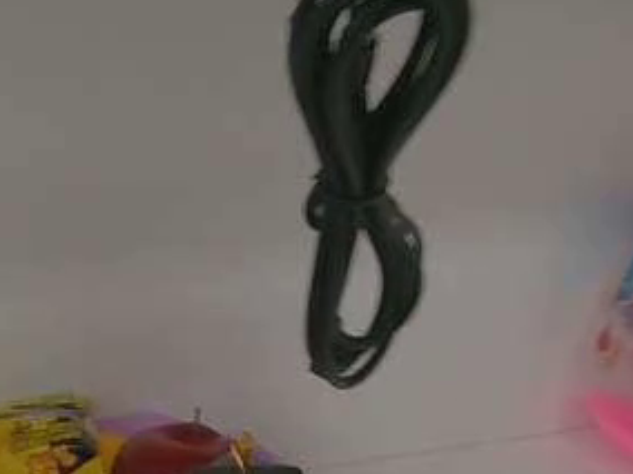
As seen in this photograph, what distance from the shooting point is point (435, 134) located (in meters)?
0.488

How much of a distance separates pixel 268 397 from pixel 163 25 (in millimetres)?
213

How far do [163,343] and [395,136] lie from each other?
11.92 inches

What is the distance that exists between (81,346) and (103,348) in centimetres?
1.2

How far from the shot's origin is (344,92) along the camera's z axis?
0.182 m

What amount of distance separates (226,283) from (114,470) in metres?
0.132

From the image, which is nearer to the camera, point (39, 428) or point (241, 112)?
point (39, 428)

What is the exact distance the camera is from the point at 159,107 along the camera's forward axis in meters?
0.439

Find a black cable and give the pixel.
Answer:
[375, 141]

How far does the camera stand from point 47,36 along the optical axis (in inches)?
16.32

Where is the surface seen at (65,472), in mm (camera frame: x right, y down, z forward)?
(-110, 104, 369)

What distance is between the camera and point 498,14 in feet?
1.581

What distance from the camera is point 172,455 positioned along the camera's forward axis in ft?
1.232

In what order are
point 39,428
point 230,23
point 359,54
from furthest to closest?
point 230,23 → point 39,428 → point 359,54

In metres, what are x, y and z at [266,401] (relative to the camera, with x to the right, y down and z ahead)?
(-0.029, 0.094, 0.497)

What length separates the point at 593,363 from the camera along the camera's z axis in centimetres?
55.7

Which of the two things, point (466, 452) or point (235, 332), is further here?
point (466, 452)

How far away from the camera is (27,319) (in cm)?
44.4
